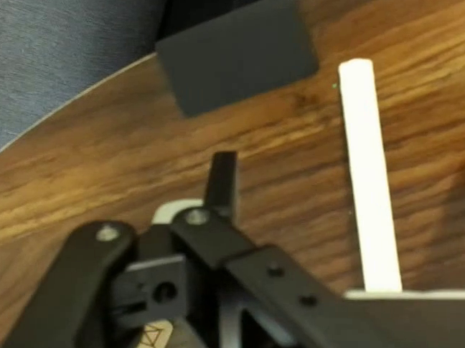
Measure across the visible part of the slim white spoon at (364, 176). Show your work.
Physical size ≈ 1.2 cm
Edges: (350, 178), (386, 174)
Size in the image = √((386 - 350)² + (178 - 174)²) = 36 px
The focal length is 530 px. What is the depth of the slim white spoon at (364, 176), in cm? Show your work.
Depth = focal length · physical size / size in the image = 530 · 1.2 / 36 = 17.7 cm
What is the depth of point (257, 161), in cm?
18.4
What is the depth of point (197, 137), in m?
0.185
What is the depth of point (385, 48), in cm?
16.8
